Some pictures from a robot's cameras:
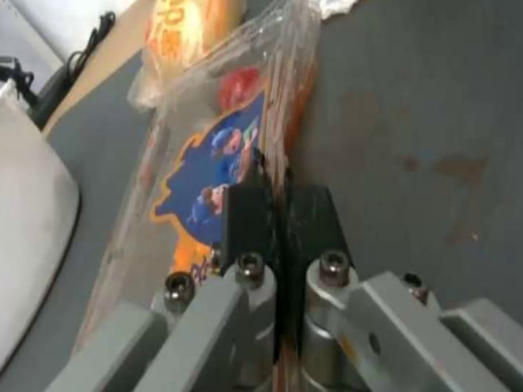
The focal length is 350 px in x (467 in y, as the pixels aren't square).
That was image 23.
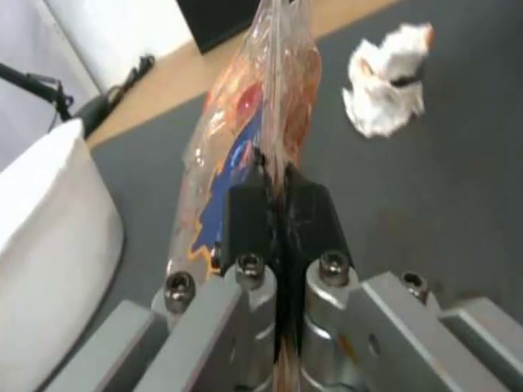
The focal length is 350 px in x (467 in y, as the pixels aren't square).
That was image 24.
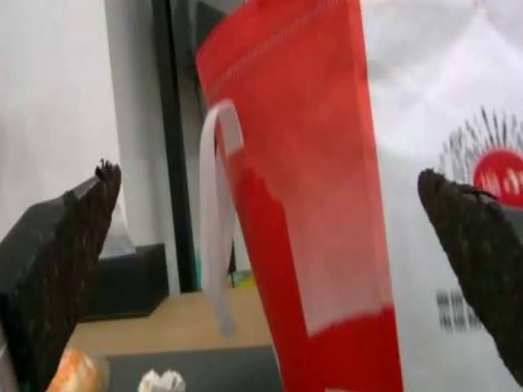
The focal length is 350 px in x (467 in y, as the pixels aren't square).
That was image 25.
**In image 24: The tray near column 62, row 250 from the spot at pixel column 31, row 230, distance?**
The tray near column 62, row 250 and the spot at pixel column 31, row 230 sit about 3.2 cm from each other.

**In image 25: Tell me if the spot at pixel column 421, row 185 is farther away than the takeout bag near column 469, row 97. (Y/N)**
N

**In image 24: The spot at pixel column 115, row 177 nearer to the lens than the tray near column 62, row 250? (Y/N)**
N

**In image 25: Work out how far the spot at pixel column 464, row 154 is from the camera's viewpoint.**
From the look of it, the spot at pixel column 464, row 154 is 15.0 cm from the camera.

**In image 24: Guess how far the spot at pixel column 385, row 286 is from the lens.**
The spot at pixel column 385, row 286 lies at roughly 8.3 cm from the camera.

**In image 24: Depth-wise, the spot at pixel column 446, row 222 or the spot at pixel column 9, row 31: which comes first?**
Of the spot at pixel column 9, row 31 and the spot at pixel column 446, row 222, the one nearer the lens is the spot at pixel column 446, row 222.

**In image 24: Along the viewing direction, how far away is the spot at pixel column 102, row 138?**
From where the picture was taken, the spot at pixel column 102, row 138 is about 64.3 cm away.

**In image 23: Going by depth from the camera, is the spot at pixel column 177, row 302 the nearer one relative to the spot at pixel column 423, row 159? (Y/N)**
Y

